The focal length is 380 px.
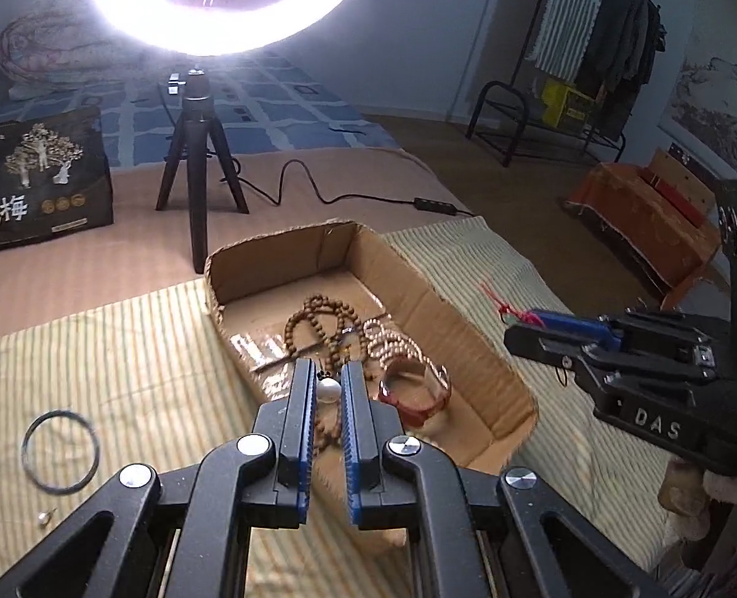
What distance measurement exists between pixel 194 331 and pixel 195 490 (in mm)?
272

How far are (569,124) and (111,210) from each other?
2.340 meters

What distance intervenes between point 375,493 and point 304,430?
0.027 m

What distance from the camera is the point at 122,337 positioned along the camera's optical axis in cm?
27.7

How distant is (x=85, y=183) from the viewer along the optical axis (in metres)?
0.313

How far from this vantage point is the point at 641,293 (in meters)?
1.297

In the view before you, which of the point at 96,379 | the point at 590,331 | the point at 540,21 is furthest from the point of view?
the point at 540,21

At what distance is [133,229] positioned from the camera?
0.377 m

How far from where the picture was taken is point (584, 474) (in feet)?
0.981

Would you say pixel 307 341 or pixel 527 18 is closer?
pixel 307 341

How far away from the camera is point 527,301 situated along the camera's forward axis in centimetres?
45.9

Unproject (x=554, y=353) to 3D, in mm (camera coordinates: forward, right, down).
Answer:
(158, 86, 26)

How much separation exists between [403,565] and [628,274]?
1608 mm

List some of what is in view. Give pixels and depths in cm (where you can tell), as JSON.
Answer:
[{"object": "tan cardboard box", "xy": [454, 317], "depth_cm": 32.4}, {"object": "cloth", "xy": [16, 379], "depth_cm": 21.0}, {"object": "black ring", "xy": [61, 453]}, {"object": "white pearl", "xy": [329, 392]}]

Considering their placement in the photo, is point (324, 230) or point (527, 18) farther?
point (527, 18)

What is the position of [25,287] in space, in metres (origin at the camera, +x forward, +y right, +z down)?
(0.272, -0.349, -0.006)

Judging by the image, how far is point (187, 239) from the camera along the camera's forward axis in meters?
0.390

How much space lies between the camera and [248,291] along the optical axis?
339mm
